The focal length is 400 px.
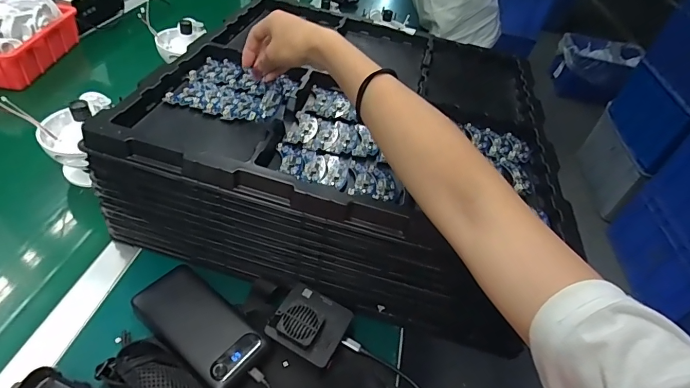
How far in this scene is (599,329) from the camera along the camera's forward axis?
218 millimetres

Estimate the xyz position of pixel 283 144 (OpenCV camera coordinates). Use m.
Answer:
(-0.074, -0.060, 0.477)

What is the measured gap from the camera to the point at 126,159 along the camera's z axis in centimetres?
42.1

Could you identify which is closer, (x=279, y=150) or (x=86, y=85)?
(x=279, y=150)

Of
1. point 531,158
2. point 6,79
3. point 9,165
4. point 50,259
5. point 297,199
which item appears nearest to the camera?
point 297,199

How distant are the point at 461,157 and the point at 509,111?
376 mm

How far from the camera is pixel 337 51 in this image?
0.384 m

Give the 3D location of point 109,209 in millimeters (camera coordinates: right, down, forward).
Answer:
(-286, 18, 482)

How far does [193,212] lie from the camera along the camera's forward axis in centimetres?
45.7

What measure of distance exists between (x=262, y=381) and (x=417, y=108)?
1.004 feet

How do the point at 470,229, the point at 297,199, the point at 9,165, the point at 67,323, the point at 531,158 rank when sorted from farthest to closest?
the point at 9,165 → the point at 531,158 → the point at 67,323 → the point at 297,199 → the point at 470,229

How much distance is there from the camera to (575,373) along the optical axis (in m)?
0.221

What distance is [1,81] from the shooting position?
2.293ft

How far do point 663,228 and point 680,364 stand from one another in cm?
161.5

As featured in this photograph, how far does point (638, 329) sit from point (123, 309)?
478mm

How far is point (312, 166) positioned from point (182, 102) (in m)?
0.197

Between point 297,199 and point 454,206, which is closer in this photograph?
point 454,206

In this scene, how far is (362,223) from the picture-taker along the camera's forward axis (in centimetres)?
40.9

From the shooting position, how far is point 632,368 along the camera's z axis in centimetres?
19.9

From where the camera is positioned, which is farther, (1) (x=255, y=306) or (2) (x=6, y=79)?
(2) (x=6, y=79)

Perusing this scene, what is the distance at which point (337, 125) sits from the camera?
516 millimetres

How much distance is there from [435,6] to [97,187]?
1.001 m

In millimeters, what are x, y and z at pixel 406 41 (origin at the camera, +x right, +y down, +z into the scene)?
(118, -291, 757)
